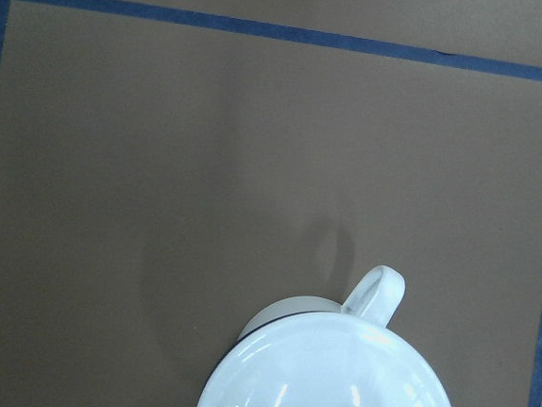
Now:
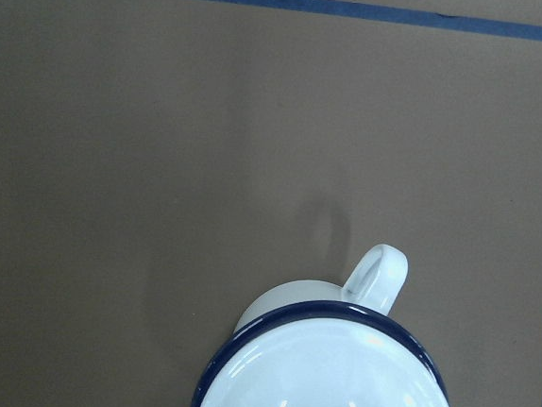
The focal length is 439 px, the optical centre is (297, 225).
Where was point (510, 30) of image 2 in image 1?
[504, 69]
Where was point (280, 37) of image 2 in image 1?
[288, 67]
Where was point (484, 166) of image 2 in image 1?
[477, 196]
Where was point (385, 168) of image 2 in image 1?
[383, 195]
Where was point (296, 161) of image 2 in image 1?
[300, 186]
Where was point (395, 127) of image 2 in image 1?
[394, 156]
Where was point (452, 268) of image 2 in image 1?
[444, 291]
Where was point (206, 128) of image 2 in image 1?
[215, 151]
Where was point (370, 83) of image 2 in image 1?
[372, 114]
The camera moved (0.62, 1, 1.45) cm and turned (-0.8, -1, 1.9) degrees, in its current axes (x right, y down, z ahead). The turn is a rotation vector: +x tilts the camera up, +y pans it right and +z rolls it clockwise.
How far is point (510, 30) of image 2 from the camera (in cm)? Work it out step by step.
Match in image 1: (504, 69)
Lens distortion: small
Corrected for the turn = (504, 69) rotated by (0.8, 1, -1.9) degrees = (509, 54)
Shift in y = 54 - 30 = 24 px
Pixels from centre = 54 - 225 = -171 px
Depth = (focal length * move down - pixels from centre * move ahead) / shift = (439 * 1 - (-171) * 1.45) / 24 = (439 - (-247.95)) / 24 = 686.95 / 24 = 28.6 cm
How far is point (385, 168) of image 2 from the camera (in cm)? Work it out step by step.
Match in image 1: (383, 195)
Lens distortion: small
Corrected for the turn = (383, 195) rotated by (0.8, 1, -1.9) degrees = (390, 186)
Shift in y = 186 - 168 = 18 px
Pixels from centre = 186 - 225 = -39 px
Depth = (focal length * move down - pixels from centre * move ahead) / shift = (439 * 1 - (-39) * 1.45) / 18 = (439 - (-56.55)) / 18 = 495.55 / 18 = 27.5 cm
